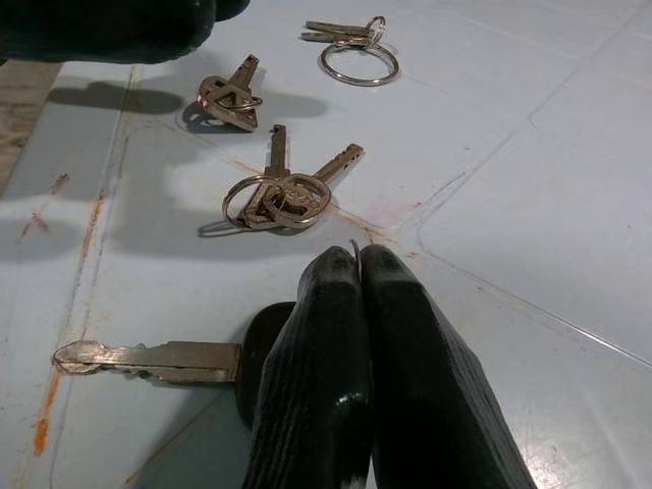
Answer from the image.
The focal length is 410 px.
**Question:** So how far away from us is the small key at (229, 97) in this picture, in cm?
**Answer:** ~17.6cm

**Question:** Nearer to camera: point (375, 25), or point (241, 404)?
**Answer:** point (241, 404)

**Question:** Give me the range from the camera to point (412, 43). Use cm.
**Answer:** ~23.6cm

